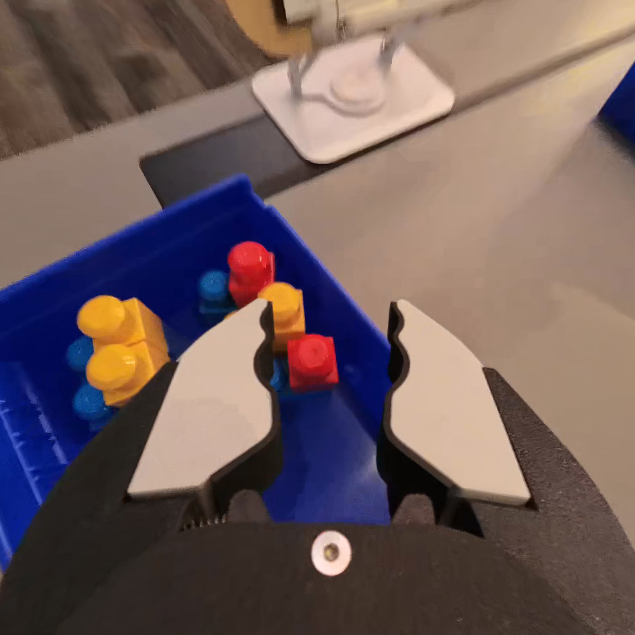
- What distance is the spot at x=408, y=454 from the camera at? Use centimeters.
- 6.7 centimeters
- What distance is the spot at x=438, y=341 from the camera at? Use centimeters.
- 10.1 centimeters
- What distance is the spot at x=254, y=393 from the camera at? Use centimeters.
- 8.3 centimeters
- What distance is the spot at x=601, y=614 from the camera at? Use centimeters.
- 4.4 centimeters
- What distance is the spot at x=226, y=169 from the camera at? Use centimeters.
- 37.5 centimeters
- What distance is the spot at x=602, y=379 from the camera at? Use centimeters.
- 29.1 centimeters
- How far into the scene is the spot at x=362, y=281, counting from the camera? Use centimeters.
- 32.6 centimeters
